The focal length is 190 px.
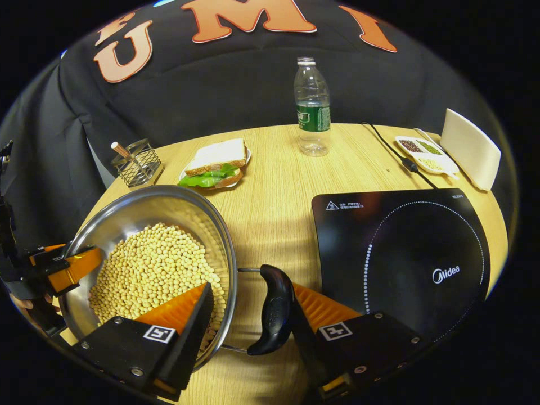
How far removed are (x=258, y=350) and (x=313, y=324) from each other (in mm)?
37

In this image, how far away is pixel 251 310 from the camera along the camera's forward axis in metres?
0.157

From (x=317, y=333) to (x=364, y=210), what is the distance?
0.156 metres

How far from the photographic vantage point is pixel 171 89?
43.3 centimetres

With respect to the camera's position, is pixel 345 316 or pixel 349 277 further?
pixel 349 277

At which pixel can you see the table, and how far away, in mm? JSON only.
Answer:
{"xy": [271, 186], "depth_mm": 299}

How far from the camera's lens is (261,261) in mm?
200

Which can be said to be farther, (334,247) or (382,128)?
(382,128)

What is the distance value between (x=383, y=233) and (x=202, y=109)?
623 millimetres

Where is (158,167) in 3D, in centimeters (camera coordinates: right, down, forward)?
(-25.7, -10.2, 37.6)

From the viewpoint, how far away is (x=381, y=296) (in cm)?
11.3

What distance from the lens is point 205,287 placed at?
11.7 centimetres

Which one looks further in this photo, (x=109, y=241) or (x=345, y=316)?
(x=109, y=241)

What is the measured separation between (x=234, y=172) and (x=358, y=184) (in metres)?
0.206

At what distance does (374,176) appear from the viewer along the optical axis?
11.53 inches

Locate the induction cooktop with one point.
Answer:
(401, 252)

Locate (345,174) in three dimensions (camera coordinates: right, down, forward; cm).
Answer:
(13.2, -5.7, 30.3)

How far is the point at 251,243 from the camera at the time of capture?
22.3 cm

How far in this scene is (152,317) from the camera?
0.067 metres
